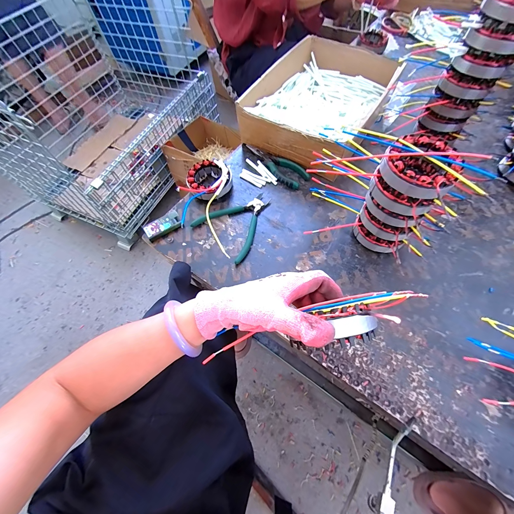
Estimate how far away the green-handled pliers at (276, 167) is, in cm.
51.0
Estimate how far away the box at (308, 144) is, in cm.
54.3
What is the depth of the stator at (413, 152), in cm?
29.7
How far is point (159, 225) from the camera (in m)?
0.435
